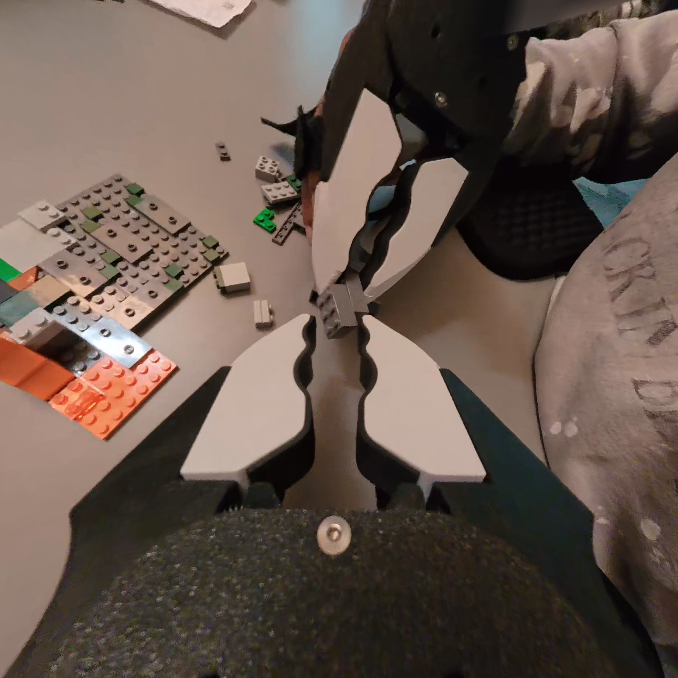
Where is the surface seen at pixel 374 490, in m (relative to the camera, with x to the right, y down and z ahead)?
(0.021, 0.090, 0.168)

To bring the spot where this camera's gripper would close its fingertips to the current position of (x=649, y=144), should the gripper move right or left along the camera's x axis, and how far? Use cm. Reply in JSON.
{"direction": "right", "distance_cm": 29.0}

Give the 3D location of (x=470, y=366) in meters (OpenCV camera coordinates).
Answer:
(0.101, 0.021, 0.219)

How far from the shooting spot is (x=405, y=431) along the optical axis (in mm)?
73

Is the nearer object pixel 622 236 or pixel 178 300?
pixel 178 300

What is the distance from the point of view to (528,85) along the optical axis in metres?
0.245

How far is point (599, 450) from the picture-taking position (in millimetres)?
175

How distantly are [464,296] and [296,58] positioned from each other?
1.063ft

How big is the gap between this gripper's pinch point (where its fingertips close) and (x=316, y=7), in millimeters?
479

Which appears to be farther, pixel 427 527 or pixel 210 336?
pixel 210 336

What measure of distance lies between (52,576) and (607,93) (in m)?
0.510

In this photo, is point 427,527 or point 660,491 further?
point 660,491

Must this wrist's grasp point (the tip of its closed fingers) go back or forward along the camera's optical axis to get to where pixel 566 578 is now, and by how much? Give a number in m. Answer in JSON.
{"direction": "back", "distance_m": 0.096}

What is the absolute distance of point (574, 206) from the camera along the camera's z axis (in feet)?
1.002

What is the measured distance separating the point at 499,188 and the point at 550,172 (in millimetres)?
92

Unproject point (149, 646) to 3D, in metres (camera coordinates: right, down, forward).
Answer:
(-0.025, 0.041, 0.038)

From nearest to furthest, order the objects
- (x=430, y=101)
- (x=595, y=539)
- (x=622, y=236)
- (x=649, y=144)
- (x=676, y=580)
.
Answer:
1. (x=430, y=101)
2. (x=676, y=580)
3. (x=595, y=539)
4. (x=622, y=236)
5. (x=649, y=144)

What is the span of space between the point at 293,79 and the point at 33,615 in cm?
43.4

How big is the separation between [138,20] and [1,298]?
31.0cm

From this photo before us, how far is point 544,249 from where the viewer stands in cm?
26.4

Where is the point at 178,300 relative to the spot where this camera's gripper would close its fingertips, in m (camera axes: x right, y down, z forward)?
(-0.101, -0.015, 0.038)

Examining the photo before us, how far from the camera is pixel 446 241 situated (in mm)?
264

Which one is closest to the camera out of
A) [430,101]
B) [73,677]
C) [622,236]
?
[73,677]

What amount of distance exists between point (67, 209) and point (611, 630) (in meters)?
0.286

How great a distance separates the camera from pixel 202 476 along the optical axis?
0.062 metres

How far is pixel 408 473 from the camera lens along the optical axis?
6.4 cm

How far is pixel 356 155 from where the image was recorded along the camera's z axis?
13.0 centimetres
